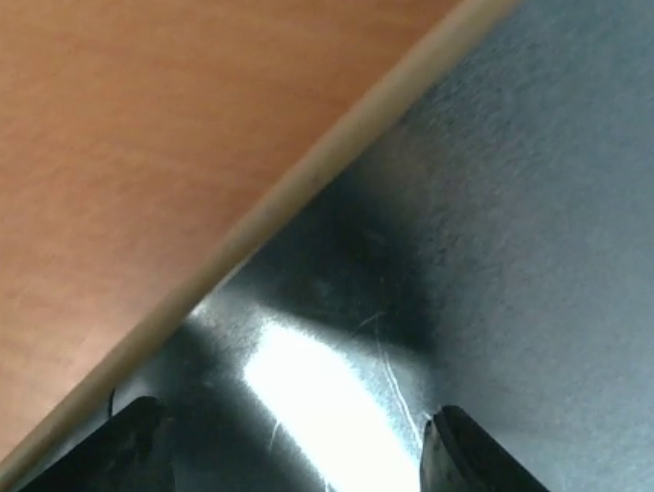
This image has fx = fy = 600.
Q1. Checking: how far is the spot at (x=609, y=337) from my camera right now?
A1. Roughly 98 millimetres.

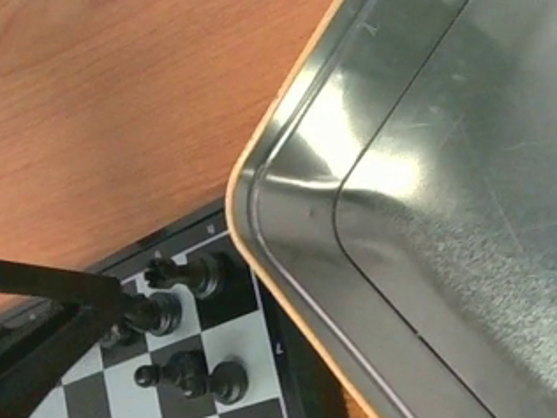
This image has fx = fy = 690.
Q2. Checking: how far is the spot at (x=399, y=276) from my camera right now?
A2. Roughly 229 millimetres.

